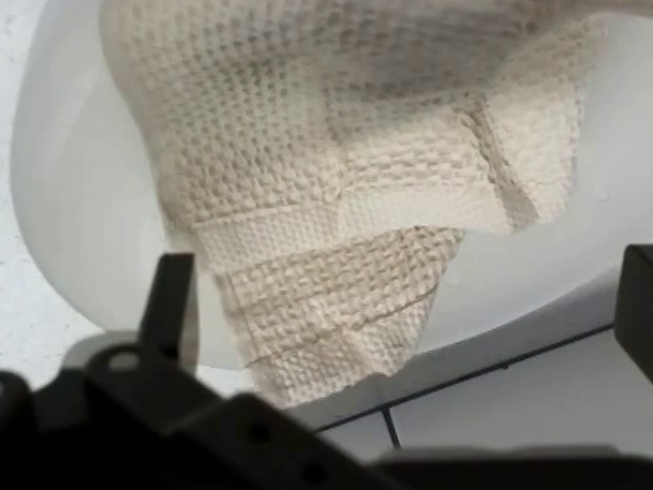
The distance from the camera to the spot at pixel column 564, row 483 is 10 centimetres.
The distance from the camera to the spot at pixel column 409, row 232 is 27 centimetres.
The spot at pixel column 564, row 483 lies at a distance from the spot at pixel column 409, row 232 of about 18 centimetres.
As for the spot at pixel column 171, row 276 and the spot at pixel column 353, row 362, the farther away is the spot at pixel column 353, row 362.
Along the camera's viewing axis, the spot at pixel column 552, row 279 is 30 centimetres out.
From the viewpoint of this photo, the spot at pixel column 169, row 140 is 20 centimetres away.
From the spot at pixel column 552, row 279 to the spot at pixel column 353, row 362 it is 9 centimetres.
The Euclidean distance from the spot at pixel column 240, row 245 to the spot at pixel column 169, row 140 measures 4 centimetres.
